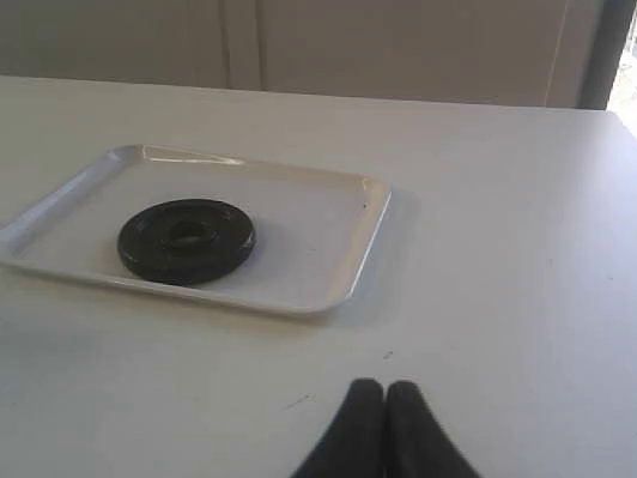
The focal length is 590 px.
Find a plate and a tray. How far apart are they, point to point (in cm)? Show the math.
Plate: at (186, 240), depth ≈ 40.7 cm
Tray: at (325, 240), depth ≈ 43.6 cm
Gap across the image ≈ 9.2 cm
Depth gap = 43.6 - 40.7 = 2.9 cm
Distance = sqrt(gap across the image^2 + depth gap^2) = sqrt(9.2^2 + 2.9^2) = 9.6 cm
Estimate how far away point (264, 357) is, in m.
0.335
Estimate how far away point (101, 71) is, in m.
0.950
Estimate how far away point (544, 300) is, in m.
0.392
